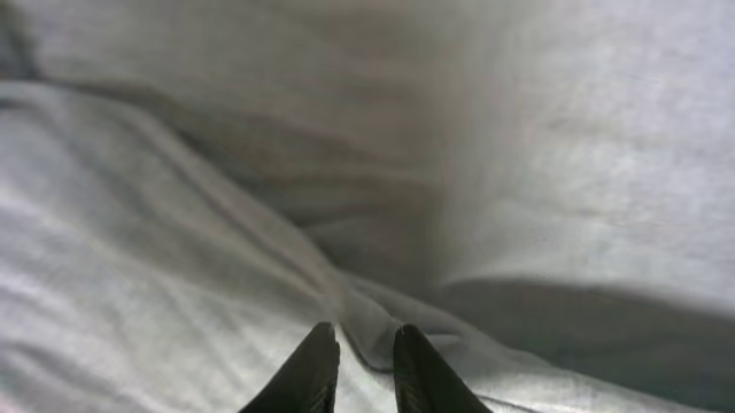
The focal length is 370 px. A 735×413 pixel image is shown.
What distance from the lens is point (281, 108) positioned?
11.6 centimetres

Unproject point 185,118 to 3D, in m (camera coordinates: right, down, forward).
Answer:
(-0.057, -0.028, 0.119)

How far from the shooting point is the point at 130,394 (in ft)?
0.408

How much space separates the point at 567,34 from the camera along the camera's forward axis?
0.106 m

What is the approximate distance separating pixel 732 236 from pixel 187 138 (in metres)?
0.162

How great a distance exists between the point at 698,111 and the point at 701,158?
13mm

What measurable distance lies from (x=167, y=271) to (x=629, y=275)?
0.141 m

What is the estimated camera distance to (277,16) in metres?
0.115

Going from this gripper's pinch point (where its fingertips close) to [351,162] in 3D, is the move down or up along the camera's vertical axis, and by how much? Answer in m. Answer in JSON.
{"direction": "up", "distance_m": 0.048}

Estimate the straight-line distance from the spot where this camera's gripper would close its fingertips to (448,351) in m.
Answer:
0.031

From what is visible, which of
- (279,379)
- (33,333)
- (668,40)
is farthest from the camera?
(33,333)

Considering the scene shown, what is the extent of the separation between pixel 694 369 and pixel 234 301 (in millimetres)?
136

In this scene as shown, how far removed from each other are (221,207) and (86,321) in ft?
0.208

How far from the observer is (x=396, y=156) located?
0.369 feet

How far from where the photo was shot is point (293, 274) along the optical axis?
0.115m

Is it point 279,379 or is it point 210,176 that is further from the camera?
point 210,176

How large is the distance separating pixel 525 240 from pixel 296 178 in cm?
7.1

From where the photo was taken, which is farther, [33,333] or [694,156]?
[33,333]

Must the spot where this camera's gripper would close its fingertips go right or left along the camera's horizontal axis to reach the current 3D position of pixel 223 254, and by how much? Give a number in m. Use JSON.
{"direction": "left", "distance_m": 0.045}

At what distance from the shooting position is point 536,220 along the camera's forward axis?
0.355 ft

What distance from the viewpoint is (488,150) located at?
10.9 centimetres

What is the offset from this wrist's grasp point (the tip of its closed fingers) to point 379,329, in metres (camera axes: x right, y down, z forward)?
(0.005, 0.002, 0.015)

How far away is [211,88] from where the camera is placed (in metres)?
0.118

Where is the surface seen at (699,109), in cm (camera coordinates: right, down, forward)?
(9.3, -2.7, 10.3)

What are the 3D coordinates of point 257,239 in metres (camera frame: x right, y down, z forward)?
(-0.033, 0.010, 0.116)

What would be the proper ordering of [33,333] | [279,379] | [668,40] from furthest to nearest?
1. [33,333]
2. [668,40]
3. [279,379]

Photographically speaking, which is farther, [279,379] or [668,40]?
[668,40]
